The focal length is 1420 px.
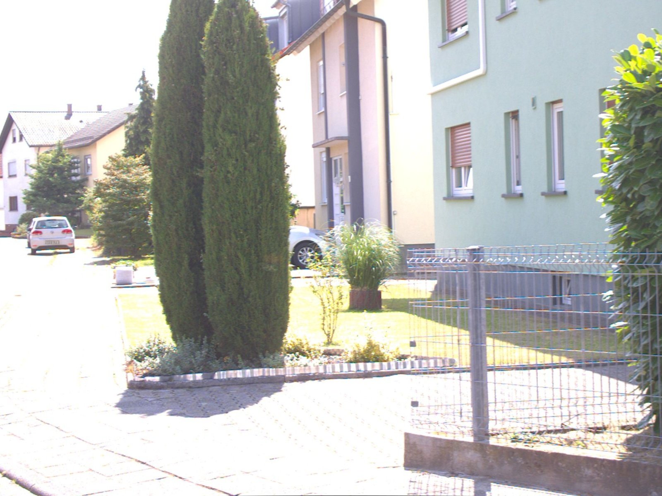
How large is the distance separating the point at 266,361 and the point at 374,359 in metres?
0.96

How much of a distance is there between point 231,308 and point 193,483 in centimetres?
417

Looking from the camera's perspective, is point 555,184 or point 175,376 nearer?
point 175,376

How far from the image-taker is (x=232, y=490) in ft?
26.5

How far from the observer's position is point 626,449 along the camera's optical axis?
7690 millimetres

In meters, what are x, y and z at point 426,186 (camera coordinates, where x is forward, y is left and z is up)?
(33.40, -2.25, 1.45)

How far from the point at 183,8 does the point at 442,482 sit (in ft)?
21.4

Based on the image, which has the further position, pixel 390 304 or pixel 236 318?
pixel 390 304

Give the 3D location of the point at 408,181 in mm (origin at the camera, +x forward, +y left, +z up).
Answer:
(33306, -1818, 1561)

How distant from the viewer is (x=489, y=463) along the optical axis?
7.74 meters

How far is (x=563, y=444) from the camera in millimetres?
8014

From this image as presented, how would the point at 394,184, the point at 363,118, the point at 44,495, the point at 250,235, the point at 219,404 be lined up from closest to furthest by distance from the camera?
the point at 44,495 → the point at 219,404 → the point at 250,235 → the point at 394,184 → the point at 363,118

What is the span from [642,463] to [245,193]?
221 inches

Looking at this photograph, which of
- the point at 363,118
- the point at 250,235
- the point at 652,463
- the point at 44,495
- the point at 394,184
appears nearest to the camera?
the point at 652,463

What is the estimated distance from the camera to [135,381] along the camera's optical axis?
12854mm

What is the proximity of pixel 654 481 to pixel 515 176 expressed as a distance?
15.2 m

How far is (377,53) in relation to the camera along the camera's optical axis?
34930 mm

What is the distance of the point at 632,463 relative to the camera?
742 centimetres

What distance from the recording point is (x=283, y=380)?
12.1m

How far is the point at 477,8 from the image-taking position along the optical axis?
79.9ft

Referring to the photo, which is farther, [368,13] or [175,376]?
[368,13]

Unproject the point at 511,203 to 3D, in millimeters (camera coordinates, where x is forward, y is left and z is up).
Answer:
(22301, -2840, 695)

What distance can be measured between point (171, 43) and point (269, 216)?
1991 mm
